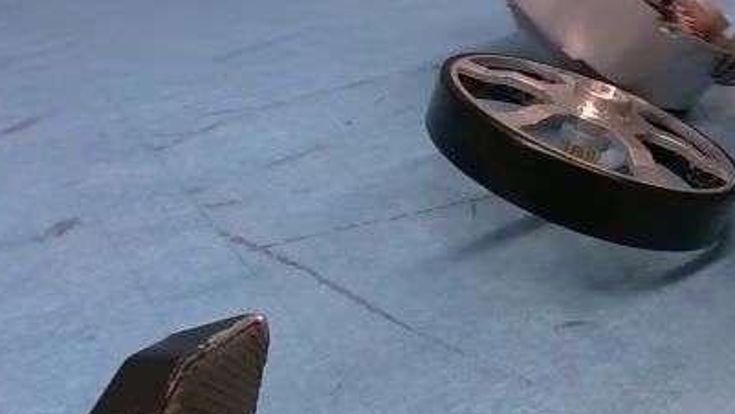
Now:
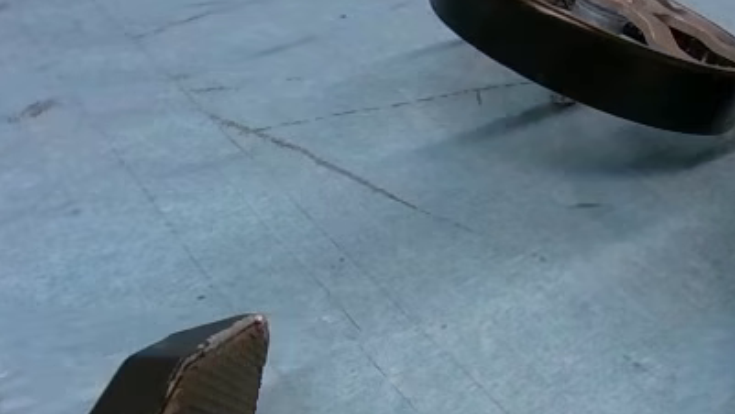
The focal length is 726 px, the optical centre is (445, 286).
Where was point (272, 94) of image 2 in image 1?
[279, 208]
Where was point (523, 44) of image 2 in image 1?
[509, 176]
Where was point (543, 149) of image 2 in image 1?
[534, 263]
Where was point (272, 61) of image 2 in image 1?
[280, 173]
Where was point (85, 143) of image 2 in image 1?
[104, 264]
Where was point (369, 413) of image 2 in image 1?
out of view
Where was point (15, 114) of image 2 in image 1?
[41, 233]
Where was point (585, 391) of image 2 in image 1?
out of view
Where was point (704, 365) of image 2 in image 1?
out of view
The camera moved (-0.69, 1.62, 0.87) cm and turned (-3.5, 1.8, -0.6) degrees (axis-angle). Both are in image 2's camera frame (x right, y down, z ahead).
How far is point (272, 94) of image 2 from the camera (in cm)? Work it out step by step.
In image 1: (279, 208)
Lens distortion: small
Without the rotation = (279, 208) rotated by (3.5, -1.8, 0.6) degrees = (254, 160)
Parallax in y = 160 - 94 = 66 px
Pixels from centre = 160 - 286 = -126 px
Depth = (focal length * move down - pixels from centre * move ahead) / parallax = (726 * 1.62 - (-126) * 0.87) / 66 = (1176.12 - (-109.62)) / 66 = 1285.74 / 66 = 19.5 cm
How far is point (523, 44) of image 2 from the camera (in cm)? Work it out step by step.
In image 1: (509, 176)
Lens distortion: small
Without the rotation = (509, 176) rotated by (3.5, -1.8, 0.6) degrees = (488, 131)
Parallax in y = 131 - 44 = 87 px
Pixels from centre = 131 - 286 = -155 px
Depth = (focal length * move down - pixels from centre * move ahead) / parallax = (726 * 1.62 - (-155) * 0.87) / 87 = (1176.12 - (-134.85)) / 87 = 1310.97 / 87 = 15.1 cm
